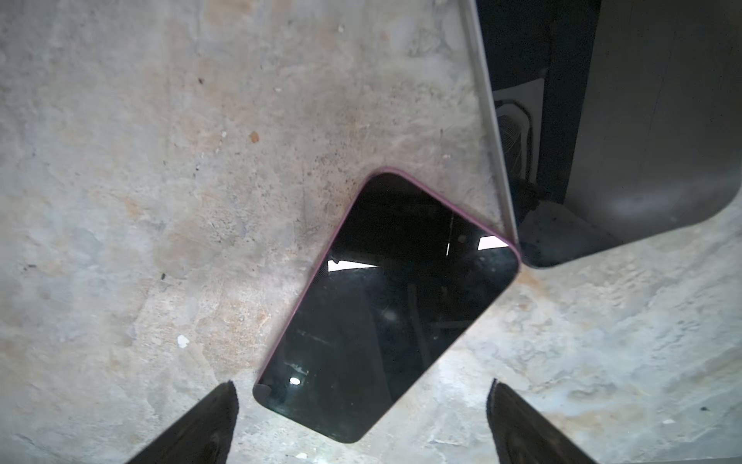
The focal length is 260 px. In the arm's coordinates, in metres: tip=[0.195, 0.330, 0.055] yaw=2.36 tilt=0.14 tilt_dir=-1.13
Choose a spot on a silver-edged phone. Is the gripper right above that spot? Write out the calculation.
Silver-edged phone: at (642, 120)
Where the gripper would land: (364, 327)
Offset right in the image ≈ 0.086 m
Offset up in the image ≈ 0.087 m
Image right, in the arm's axes = (cos(yaw), sin(yaw)) = (cos(2.36), sin(2.36)) = (-0.710, 0.704)
Image up, in the arm's axes = (-sin(yaw), cos(yaw)) = (-0.704, -0.710)
Move = offset right × image right + offset up × image up = 0.086 × (-0.710, 0.704) + 0.087 × (-0.704, -0.710) = (-0.122, -0.001) m
Goal = tip + move = (0.195, 0.330) + (-0.122, -0.001) = (0.073, 0.329) m
Distance to move = √((-0.122)² + (-0.001)²) = 0.122 m
Lined up (within 0.02 m)? 0.122 ≥ 0.02, so no
